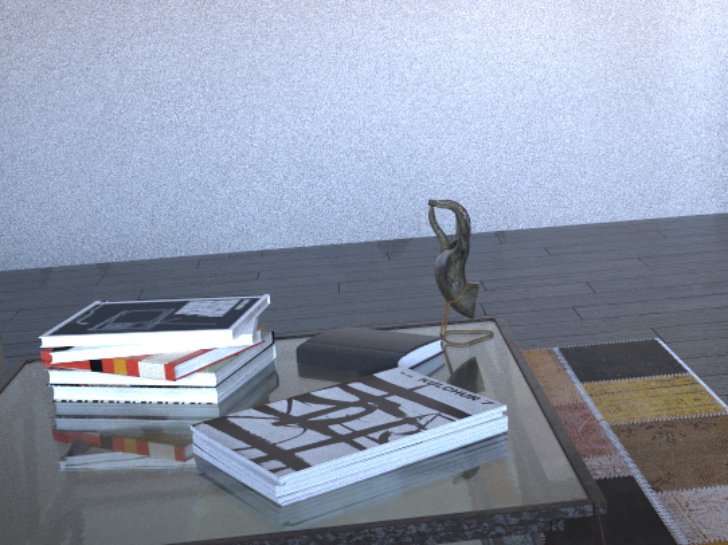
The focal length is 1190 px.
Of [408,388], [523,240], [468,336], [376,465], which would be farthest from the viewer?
[523,240]

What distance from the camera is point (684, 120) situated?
4.74m

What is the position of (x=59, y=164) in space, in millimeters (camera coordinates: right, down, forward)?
(-1157, -414, 4714)

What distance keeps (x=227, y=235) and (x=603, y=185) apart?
5.00 feet

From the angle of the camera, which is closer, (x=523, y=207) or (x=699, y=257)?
(x=699, y=257)

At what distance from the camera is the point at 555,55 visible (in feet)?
15.3

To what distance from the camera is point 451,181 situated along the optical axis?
4.77 m

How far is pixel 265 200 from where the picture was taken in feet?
15.6

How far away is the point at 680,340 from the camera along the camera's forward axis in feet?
10.2

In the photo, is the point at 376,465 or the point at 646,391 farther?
the point at 646,391

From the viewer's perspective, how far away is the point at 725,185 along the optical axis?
4799mm

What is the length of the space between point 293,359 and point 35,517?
1.86 ft

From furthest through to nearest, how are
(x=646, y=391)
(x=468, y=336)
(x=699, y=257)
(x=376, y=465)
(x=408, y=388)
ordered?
1. (x=699, y=257)
2. (x=646, y=391)
3. (x=468, y=336)
4. (x=408, y=388)
5. (x=376, y=465)

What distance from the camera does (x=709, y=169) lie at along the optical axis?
4.78 m

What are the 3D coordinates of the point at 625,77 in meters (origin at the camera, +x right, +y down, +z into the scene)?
(1.04, -0.78, 4.69)

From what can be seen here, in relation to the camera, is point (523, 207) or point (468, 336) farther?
point (523, 207)

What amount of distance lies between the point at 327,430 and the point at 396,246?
3.30m

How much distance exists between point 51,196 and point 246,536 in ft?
12.3

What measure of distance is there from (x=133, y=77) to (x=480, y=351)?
10.5 ft

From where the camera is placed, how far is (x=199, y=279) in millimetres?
4344

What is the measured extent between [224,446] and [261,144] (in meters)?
3.43

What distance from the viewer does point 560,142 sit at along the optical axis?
15.6 ft

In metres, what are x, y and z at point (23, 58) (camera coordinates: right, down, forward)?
(-1.27, -0.80, 4.63)
